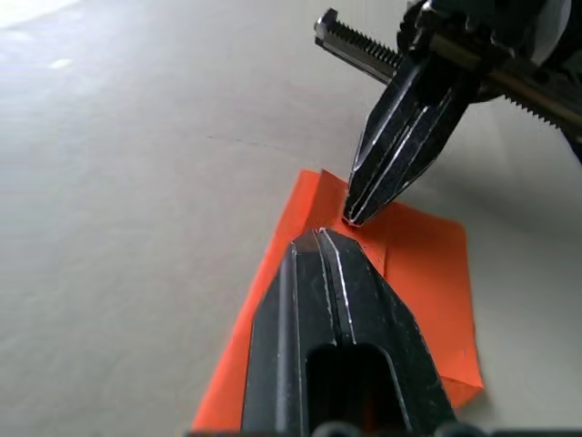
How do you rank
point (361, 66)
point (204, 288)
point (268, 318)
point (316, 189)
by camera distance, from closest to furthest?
point (268, 318), point (204, 288), point (316, 189), point (361, 66)

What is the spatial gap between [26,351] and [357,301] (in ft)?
0.278

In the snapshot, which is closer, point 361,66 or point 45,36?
point 361,66

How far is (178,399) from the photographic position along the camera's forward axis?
0.087m

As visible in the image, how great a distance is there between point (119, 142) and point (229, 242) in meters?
0.073

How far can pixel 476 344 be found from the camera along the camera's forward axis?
0.109 metres

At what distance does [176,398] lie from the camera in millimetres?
87

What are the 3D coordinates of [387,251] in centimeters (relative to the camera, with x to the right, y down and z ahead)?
(3.5, 1.2, 13.0)

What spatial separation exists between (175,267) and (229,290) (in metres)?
0.019

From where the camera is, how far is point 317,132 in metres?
0.181

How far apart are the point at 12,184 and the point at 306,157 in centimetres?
11.3

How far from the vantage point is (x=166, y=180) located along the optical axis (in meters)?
0.140

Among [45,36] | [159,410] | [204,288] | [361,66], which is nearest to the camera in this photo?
[159,410]

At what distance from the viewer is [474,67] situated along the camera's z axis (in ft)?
0.426

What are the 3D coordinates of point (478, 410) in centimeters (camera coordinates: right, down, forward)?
(5.1, 5.2, 9.6)

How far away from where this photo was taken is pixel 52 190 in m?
0.125

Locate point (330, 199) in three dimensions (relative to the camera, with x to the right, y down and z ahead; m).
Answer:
(0.015, -0.007, 0.142)

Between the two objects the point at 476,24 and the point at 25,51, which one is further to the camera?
the point at 25,51

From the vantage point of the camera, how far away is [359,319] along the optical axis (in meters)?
0.060

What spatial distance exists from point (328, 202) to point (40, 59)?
0.179 metres

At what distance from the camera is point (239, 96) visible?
198 mm

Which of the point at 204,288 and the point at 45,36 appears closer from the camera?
the point at 204,288
